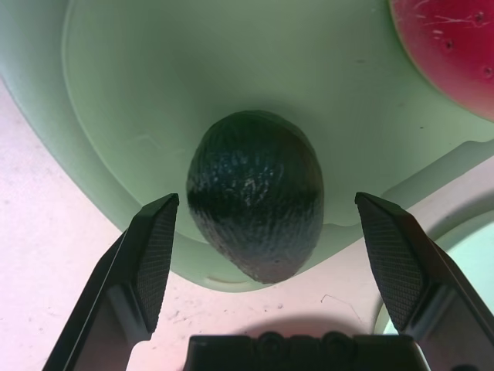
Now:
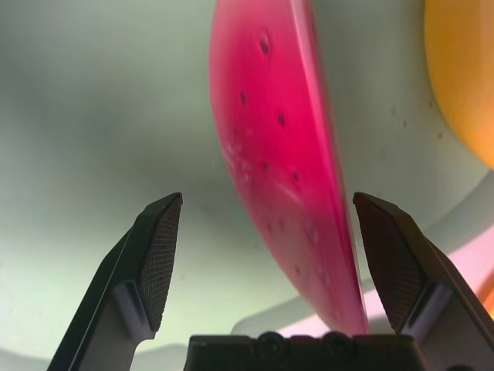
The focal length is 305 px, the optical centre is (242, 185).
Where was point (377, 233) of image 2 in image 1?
on the gripper
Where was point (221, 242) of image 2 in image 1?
[369, 105]
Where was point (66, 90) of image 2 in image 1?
out of view
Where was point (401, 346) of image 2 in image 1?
on the gripper
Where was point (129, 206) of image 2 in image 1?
[291, 72]
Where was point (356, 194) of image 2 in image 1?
on the gripper
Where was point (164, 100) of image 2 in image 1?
out of view
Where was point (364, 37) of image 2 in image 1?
out of view
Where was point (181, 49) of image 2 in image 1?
out of view
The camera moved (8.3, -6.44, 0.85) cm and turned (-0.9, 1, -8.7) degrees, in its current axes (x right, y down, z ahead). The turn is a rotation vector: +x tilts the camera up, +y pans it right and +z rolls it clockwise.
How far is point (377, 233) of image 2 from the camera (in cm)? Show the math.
Match in image 1: it moves with the camera, so can't triangulate
Depth by eye ~ 10.6 cm
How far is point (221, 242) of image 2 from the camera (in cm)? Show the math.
Match in image 1: (369, 105)
Lens distortion: small
With the camera's turn undone = (369, 105) rotated by (0.9, -1, 8.7) degrees = (374, 120)
Parallax in x = 374 - 221 = 153 px
Pixels from centre = 374 - 242 = 132 px
Depth = (focal length * move right - pixels from centre * move ahead) / parallax = (305 * 8.3 - 132 * 0.85) / 153 = (2531.5 - 112.2) / 153 = 2419.3 / 153 = 15.8 cm
